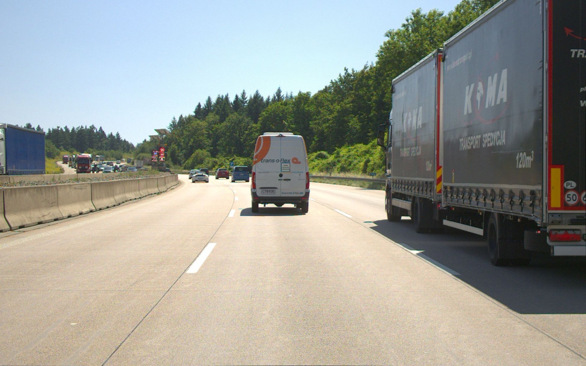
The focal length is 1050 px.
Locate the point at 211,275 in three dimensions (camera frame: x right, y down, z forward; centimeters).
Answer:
(-116, 140, 1529)

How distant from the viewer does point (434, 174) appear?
2064 cm

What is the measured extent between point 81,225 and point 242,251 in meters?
9.16

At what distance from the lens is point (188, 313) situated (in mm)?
11169

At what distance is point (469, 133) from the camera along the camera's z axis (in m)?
18.9

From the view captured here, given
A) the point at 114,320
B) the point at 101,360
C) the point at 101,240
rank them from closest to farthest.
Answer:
the point at 101,360 → the point at 114,320 → the point at 101,240

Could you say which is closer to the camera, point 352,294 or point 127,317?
point 127,317

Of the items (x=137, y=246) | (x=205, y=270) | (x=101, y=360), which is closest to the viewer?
(x=101, y=360)

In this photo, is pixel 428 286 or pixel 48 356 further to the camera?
pixel 428 286

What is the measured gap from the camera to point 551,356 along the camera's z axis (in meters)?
8.73

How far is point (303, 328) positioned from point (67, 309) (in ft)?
9.31

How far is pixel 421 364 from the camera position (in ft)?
27.8

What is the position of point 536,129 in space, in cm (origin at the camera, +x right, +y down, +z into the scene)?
(328, -66, 1398)

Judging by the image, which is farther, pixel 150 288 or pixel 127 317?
pixel 150 288

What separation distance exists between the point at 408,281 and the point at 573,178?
3.25 meters

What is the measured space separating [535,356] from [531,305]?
3.36 metres

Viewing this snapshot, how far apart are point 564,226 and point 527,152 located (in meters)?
2.12

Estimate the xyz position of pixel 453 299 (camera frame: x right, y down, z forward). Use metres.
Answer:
(1.95, 1.44, 12.58)

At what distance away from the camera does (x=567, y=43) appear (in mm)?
12368

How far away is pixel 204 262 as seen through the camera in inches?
668

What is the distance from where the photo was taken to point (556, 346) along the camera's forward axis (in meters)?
9.22

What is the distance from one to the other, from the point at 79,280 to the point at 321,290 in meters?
3.42

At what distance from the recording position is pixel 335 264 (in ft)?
55.9
